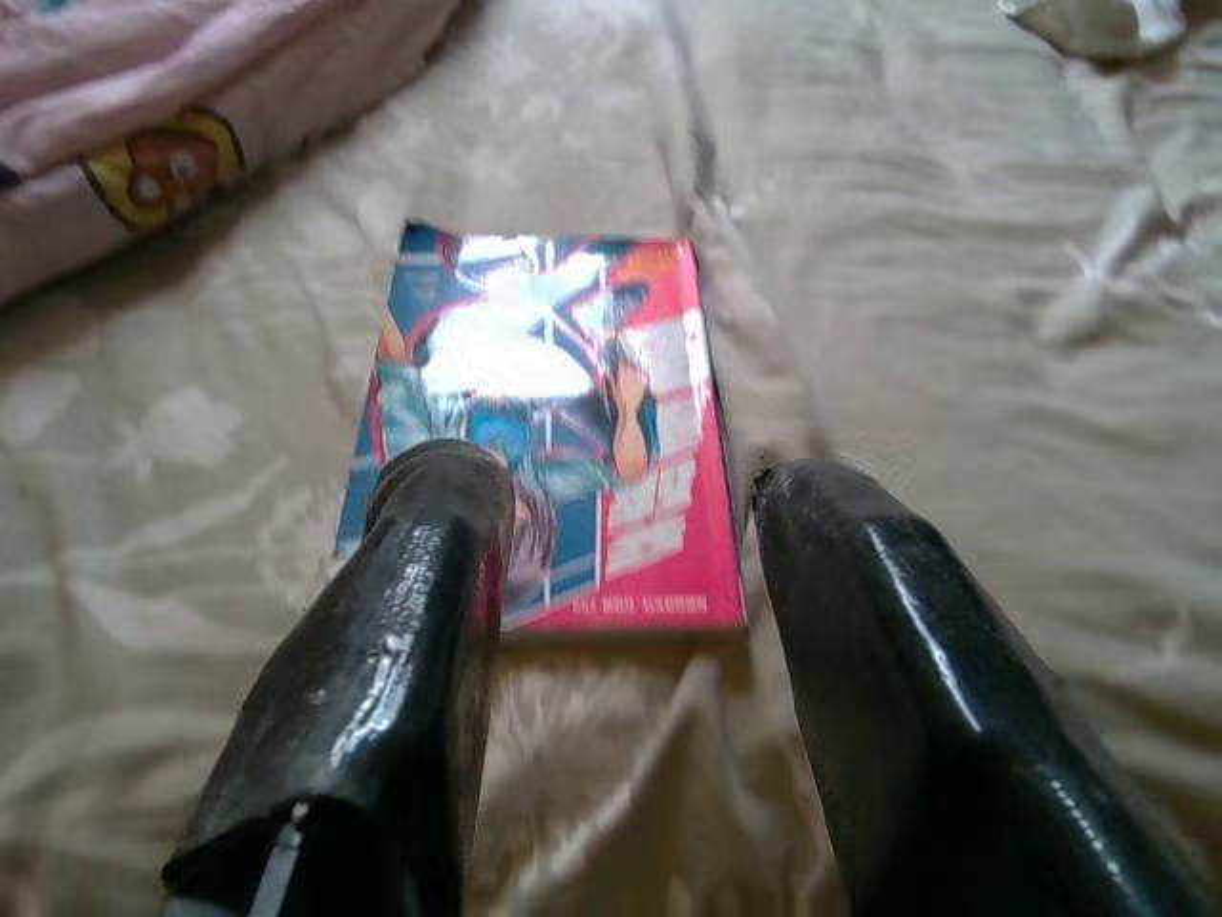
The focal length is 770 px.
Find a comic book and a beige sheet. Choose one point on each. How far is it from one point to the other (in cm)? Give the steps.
Comic book: pixel (548, 352), depth ~ 29.9 cm
Beige sheet: pixel (957, 224), depth ~ 38.6 cm
Offset in the image plane ~ 21.3 cm
Depth offset = 38.6 - 29.9 = 8.7 cm
Total distance = sqrt(offset in the image plane**2 + depth offset**2) = sqrt(21.3**2 + 8.7**2) = 23.0 cm
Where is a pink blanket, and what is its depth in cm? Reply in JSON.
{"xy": [138, 104], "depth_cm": 30.3}
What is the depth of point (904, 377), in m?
0.32
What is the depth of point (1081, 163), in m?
0.43
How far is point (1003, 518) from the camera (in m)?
0.28
